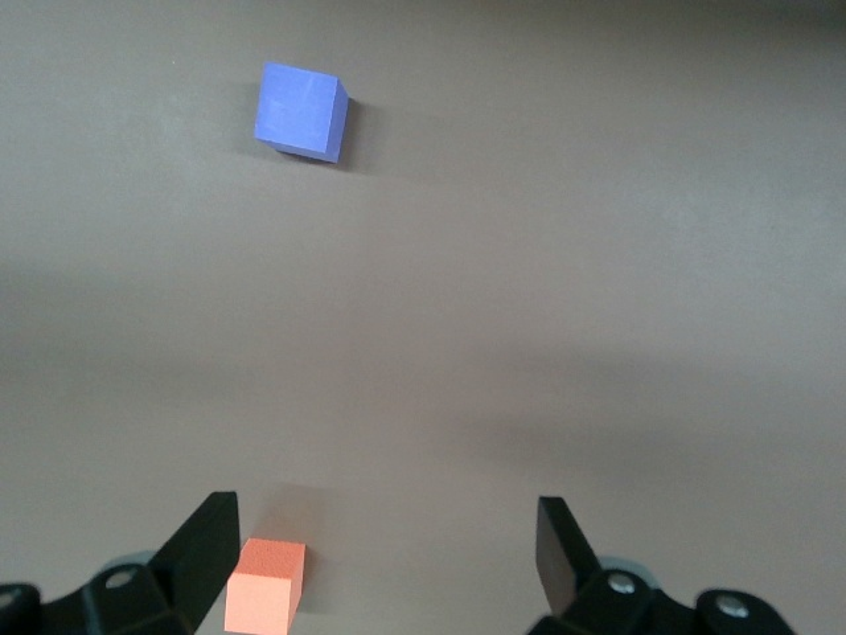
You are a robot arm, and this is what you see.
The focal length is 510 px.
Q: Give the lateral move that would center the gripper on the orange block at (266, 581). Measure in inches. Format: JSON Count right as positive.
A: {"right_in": -5.4}
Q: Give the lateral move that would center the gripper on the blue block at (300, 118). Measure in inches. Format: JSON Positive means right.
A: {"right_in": -3.4}
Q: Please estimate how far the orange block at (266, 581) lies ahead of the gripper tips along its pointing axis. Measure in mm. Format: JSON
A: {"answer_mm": 293}
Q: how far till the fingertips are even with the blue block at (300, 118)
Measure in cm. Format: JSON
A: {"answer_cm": 26.7}
